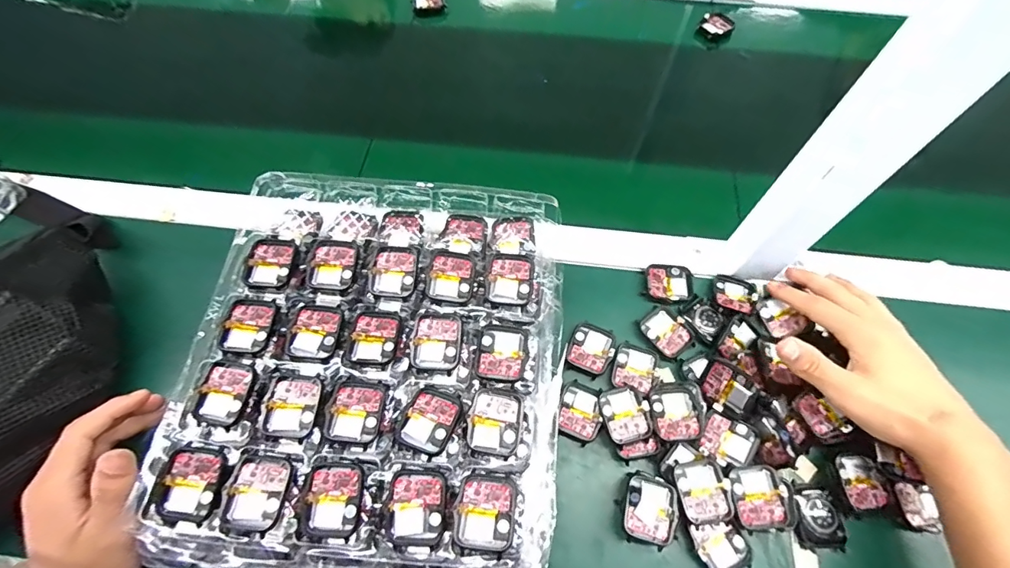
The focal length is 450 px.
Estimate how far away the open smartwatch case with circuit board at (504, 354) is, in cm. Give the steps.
Edge pixels: (501, 326), (501, 381)
True size ≈ 4.1 cm
Apparent size = 381 - 326 = 55 px
Depth = focal length · true size / apparent size = 450 · 4.1 / 55 = 33.5 cm
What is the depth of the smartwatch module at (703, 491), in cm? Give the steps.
Edge pixels: (695, 460), (710, 523)
True size ≈ 4.9 cm
Apparent size = √((710 - 695)² + (523 - 460)²) = 65 px
Depth = focal length · true size / apparent size = 450 · 4.9 / 65 = 33.9 cm
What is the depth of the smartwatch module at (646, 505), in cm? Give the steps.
Edge pixels: (648, 473), (648, 543)
True size ≈ 5.3 cm
Apparent size = 543 - 473 = 70 px
Depth = focal length · true size / apparent size = 450 · 5.3 / 70 = 34.1 cm
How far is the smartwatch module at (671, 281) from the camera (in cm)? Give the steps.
Edge pixels: (645, 284), (692, 284)
True size ≈ 4.5 cm
Apparent size = 692 - 645 = 47 px
Depth = focal length · true size / apparent size = 450 · 4.5 / 47 = 43.1 cm
